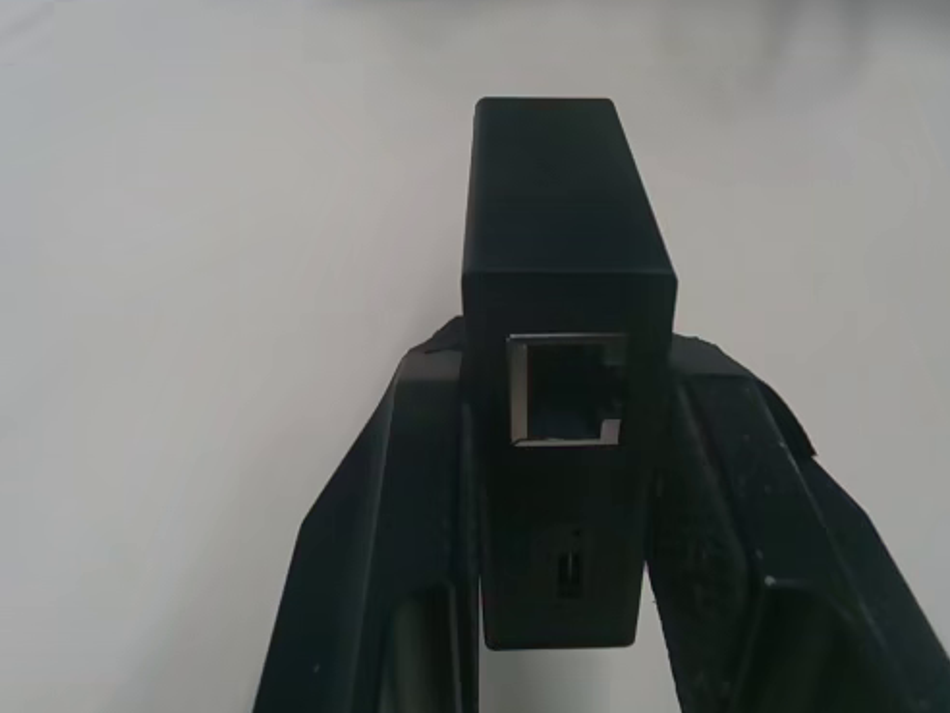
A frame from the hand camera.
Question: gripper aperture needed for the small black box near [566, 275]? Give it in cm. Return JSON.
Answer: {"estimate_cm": 1.9}

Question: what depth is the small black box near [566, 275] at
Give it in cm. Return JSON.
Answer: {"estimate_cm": 6.9}

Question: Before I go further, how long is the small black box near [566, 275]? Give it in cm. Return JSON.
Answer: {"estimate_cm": 7.0}

